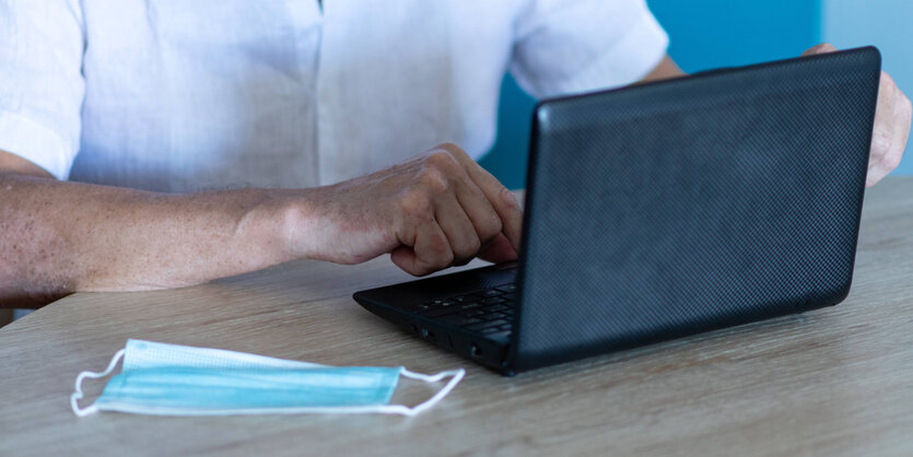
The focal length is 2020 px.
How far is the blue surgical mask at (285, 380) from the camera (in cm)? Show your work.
Edges: (76, 377), (462, 377)
Real span ≈ 22.9 cm
Apparent span = 462 - 76 = 386 px
Distance from the camera = focal length · real span / apparent span = 2020 · 22.9 / 386 = 119.8 cm
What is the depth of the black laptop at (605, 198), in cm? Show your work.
Edges: (353, 294), (863, 185)
Real span ≈ 30.6 cm
Apparent span = √((863 - 353)² + (294 - 185)²) = 522 px
Distance from the camera = focal length · real span / apparent span = 2020 · 30.6 / 522 = 118.4 cm
